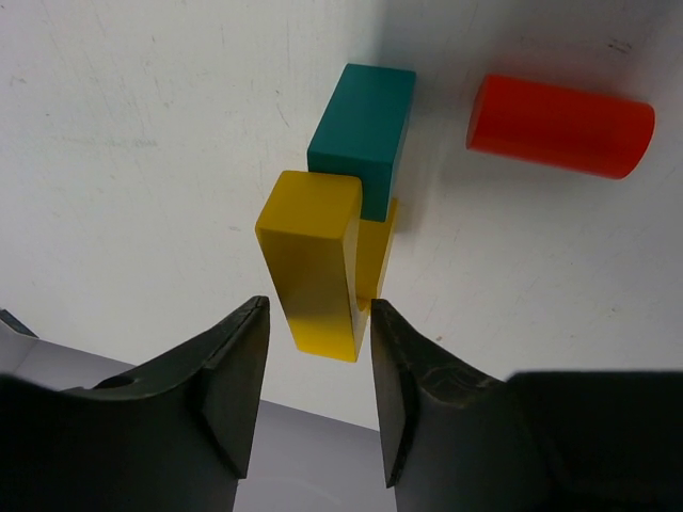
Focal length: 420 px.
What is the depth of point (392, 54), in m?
0.14
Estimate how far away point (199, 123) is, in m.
0.19
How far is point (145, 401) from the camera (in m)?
0.06
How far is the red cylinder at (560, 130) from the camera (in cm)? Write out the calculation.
Actual size ≈ 2.3 cm
Opposite edges: (554, 165), (569, 87)
Size in the image = √((569 - 554)² + (165 - 87)²) = 79 px
Distance = focal length · actual size / size in the image = 420 · 2.3 / 79 = 12.2 cm
